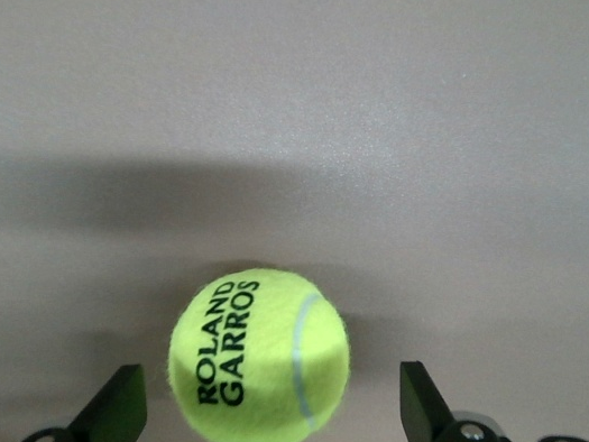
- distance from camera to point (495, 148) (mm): 200
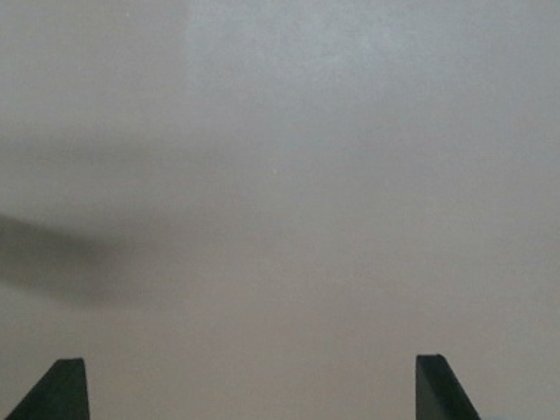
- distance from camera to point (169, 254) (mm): 649
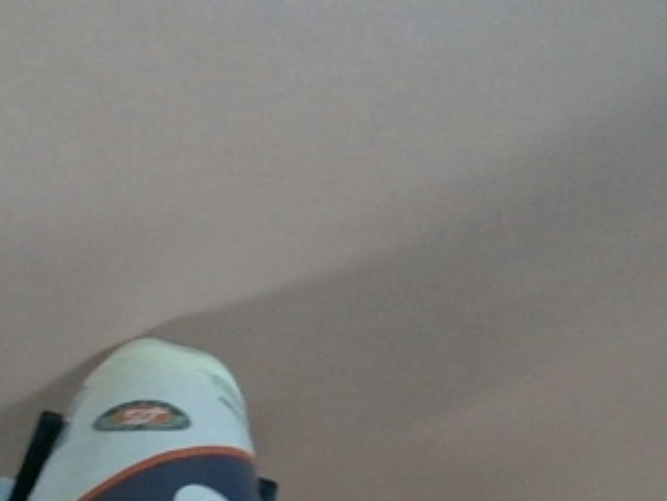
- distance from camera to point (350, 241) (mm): 375
